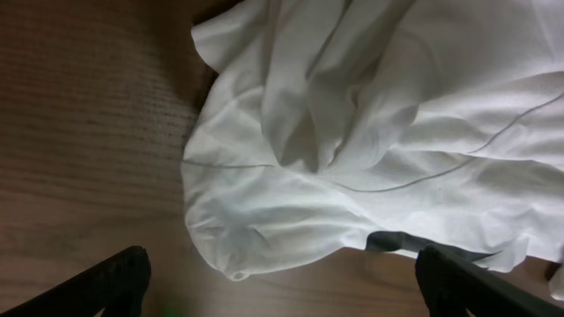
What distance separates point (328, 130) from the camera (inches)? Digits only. 3
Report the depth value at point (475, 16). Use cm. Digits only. 8
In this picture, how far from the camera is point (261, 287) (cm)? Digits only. 22
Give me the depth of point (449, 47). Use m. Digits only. 0.08
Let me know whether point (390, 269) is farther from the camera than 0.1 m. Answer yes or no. Yes
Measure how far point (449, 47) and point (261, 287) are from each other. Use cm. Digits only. 20
